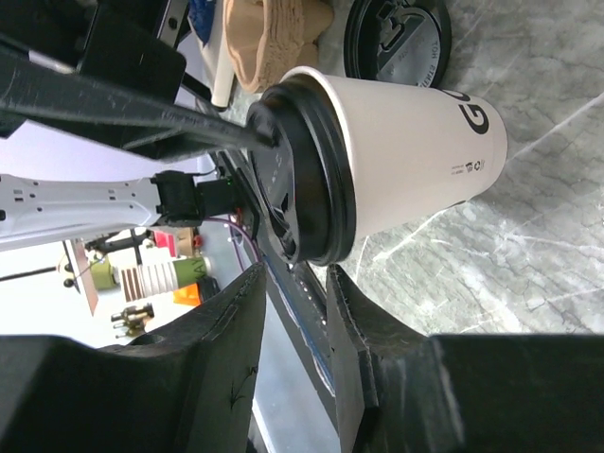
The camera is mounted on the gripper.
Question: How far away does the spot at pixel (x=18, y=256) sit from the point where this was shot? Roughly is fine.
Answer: 302 centimeters.

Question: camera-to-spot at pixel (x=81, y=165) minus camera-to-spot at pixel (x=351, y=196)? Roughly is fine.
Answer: 68 centimeters.

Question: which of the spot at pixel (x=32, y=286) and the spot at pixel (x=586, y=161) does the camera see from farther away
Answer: The spot at pixel (x=32, y=286).

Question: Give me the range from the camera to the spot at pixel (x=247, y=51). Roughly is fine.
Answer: 36 centimeters.

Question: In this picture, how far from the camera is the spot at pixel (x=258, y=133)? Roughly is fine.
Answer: 16 centimeters.

